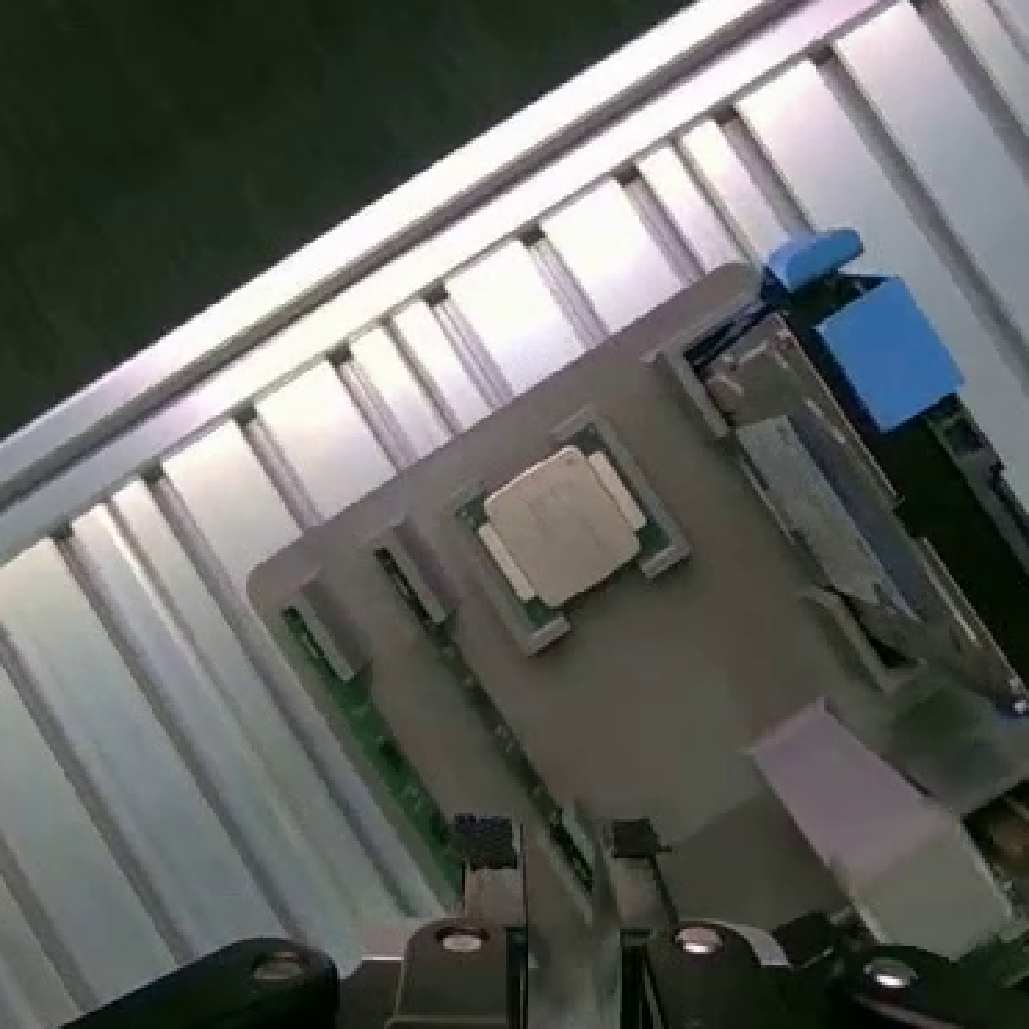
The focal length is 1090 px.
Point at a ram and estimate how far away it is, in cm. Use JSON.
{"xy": [363, 723], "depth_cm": 35.7}
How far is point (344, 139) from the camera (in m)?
1.232
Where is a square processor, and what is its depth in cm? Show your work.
Location: (562, 529)
Edges: (499, 566), (624, 489)
Size in pixels = √((624 - 499)² + (566 - 489)²) = 147 px
True size ≈ 4.8 cm
Depth = focal length · true size / size in pixels = 1090 · 4.8 / 147 = 35.6 cm
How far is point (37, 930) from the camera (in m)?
0.386
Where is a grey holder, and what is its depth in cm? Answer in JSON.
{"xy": [715, 670], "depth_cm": 36.8}
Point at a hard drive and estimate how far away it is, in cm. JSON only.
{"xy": [922, 499], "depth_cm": 22.2}
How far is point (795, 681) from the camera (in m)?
0.367
